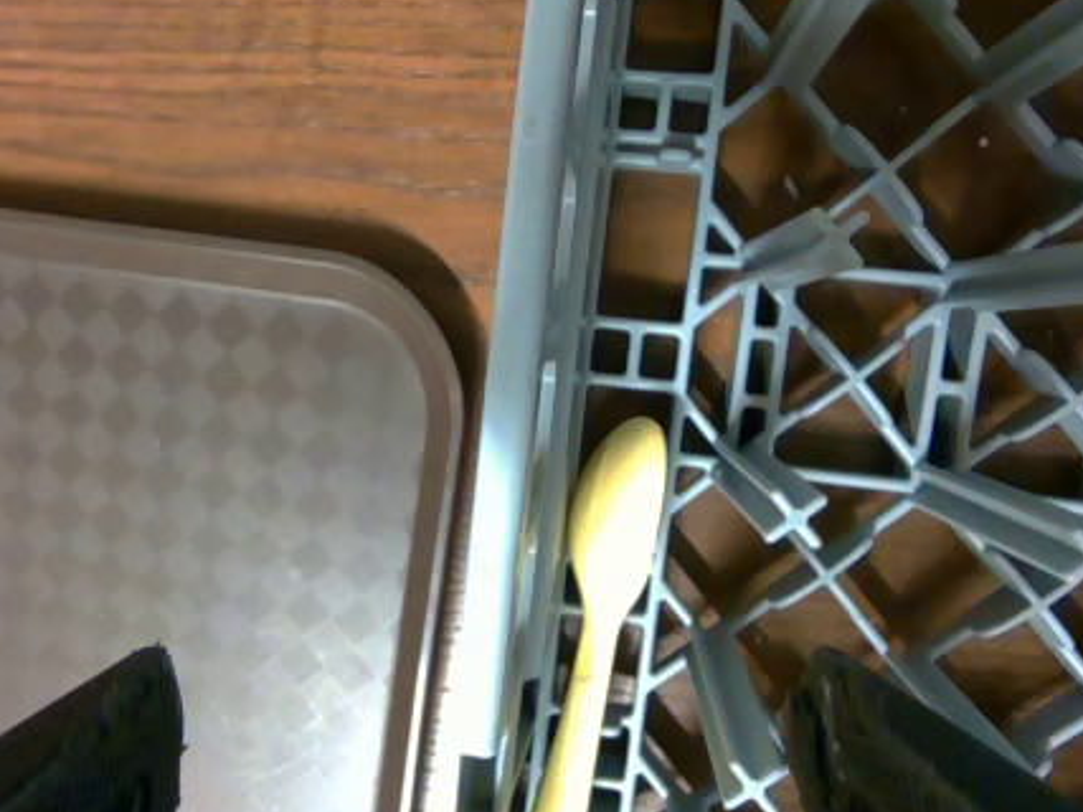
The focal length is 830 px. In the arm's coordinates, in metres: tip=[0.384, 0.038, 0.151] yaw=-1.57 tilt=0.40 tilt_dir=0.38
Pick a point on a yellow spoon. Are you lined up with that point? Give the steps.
Yellow spoon: pixel (617, 508)
Going straight down, the gripper lands at: (527, 581)
Gap right in the image ~ 0.017 m
Gap up in the image ~ 0.005 m
Image right, in the arm's axes = (cos(yaw), sin(yaw)) = (cos(-1.57), sin(-1.57)) = (0.001, -1.000)
Image up, in the arm's axes = (-sin(yaw), cos(yaw)) = (1.000, 0.001)
Move = gap right * image right + gap up * image up = 0.017 * (0.001, -1.000) + 0.005 * (1.000, 0.001) = (0.005, -0.017) m
New position = tip + move = (0.384, 0.038) + (0.005, -0.017) = (0.389, 0.021) m
Length of the move = sqrt(0.005**2 + (-0.017)**2) = 0.018 m
Lined up (within 0.02 m)? 0.018 < 0.02, so yes
